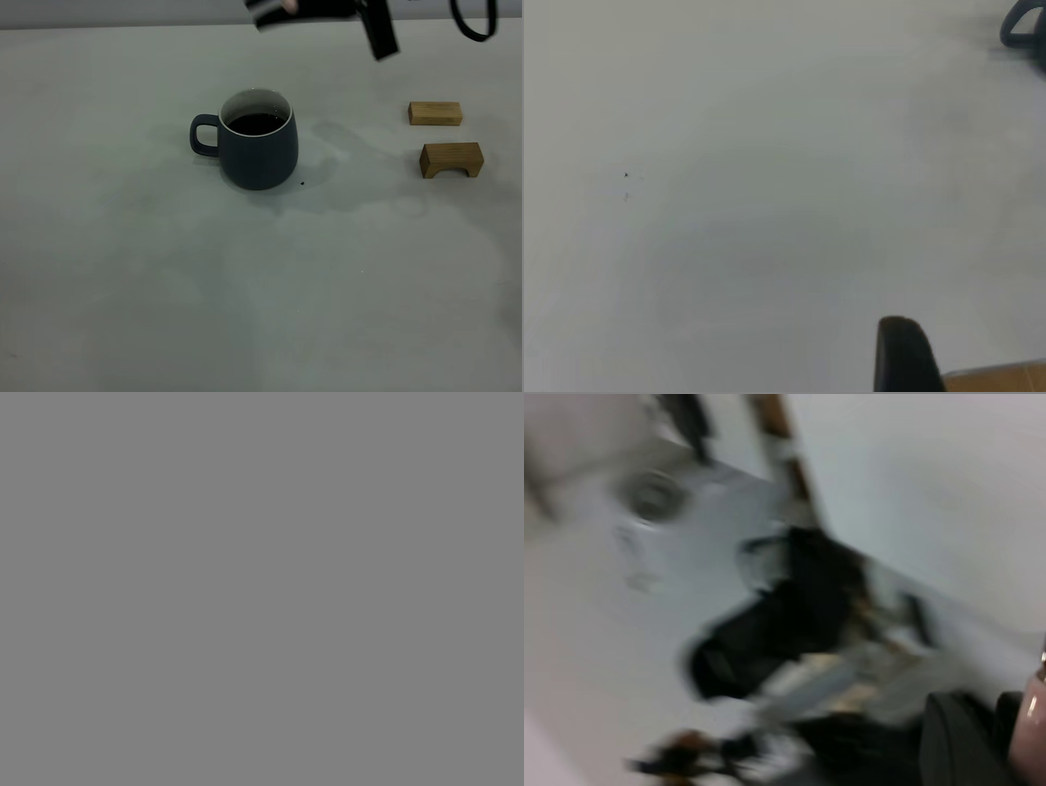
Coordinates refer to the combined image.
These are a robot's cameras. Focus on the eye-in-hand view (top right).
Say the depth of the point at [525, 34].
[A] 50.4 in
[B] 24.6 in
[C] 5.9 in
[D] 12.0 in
B
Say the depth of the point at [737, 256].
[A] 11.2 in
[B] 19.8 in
B
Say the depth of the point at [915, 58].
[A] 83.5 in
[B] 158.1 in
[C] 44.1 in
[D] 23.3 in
D
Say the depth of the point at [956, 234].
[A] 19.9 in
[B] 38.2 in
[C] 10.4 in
A
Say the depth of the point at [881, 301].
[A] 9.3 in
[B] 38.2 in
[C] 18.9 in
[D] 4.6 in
C
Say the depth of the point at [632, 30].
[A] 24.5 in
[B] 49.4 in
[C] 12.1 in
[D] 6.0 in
A
